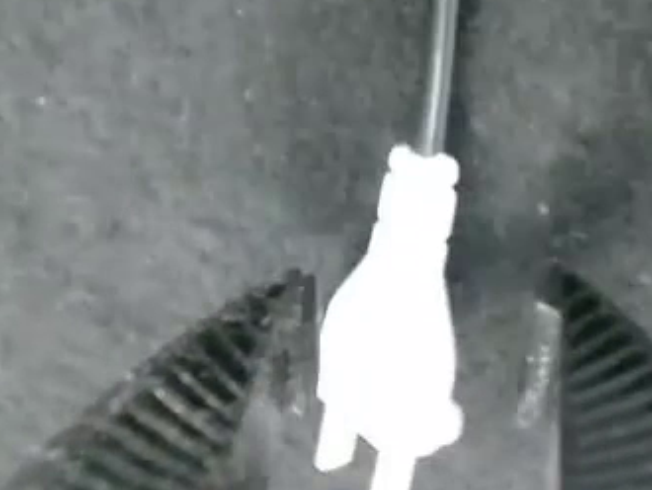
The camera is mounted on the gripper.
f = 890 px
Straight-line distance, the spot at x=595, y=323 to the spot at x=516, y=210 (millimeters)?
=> 20 mm
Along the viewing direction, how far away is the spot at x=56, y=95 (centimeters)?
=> 12.2 cm
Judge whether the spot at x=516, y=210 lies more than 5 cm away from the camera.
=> Yes
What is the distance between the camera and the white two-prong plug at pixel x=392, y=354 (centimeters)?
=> 11.6 cm
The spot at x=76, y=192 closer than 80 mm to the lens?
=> No
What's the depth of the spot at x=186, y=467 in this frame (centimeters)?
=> 9.3 cm
